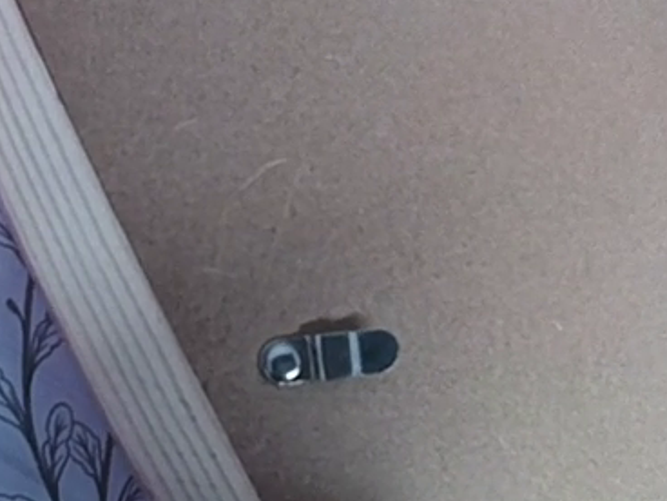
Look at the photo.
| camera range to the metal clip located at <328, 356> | 11 cm |
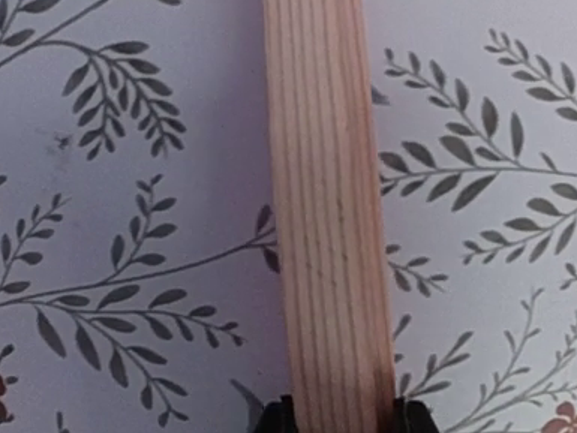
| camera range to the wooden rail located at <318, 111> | 10 cm |
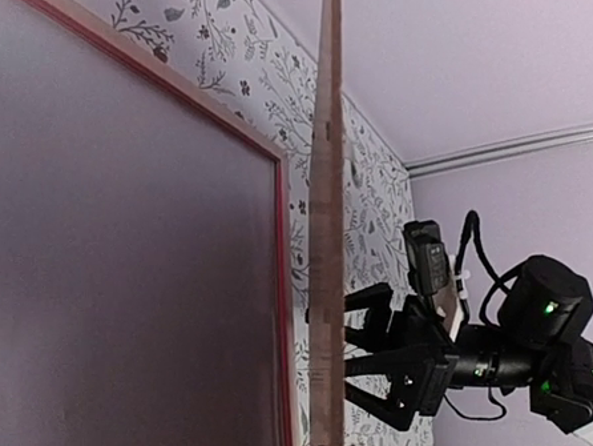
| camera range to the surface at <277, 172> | 44 cm |
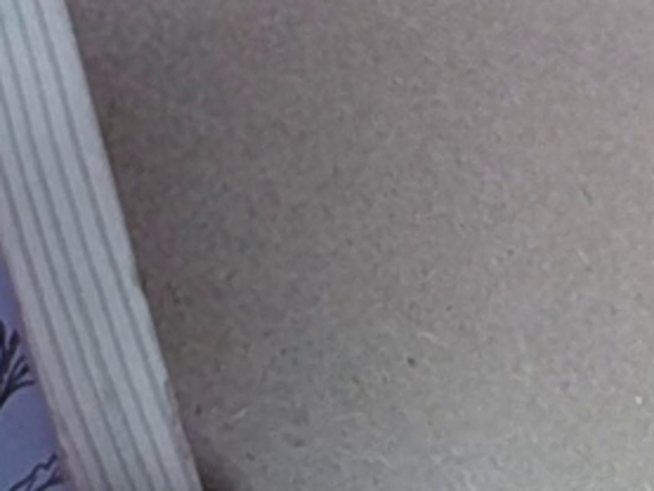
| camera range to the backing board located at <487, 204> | 12 cm |
